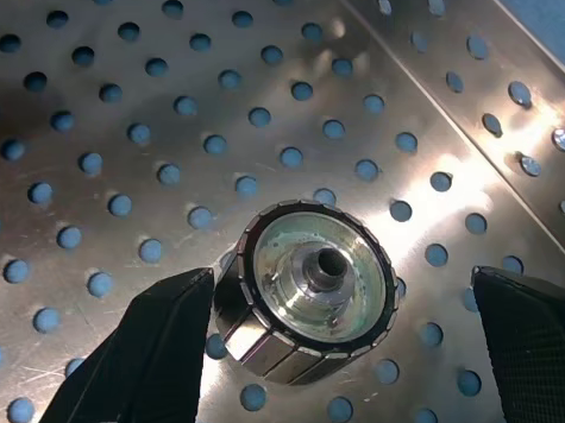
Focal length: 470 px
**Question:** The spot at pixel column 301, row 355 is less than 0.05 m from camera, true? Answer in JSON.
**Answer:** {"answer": false}

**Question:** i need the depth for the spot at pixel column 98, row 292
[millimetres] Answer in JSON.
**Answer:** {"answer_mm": 133}

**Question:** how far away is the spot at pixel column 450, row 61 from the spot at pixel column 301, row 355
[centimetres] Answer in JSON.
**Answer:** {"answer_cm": 12.0}

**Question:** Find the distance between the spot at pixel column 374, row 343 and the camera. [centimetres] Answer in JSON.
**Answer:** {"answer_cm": 9.8}

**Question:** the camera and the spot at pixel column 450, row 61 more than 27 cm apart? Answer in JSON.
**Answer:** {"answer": false}

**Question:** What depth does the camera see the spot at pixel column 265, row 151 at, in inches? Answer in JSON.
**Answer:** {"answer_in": 6.1}

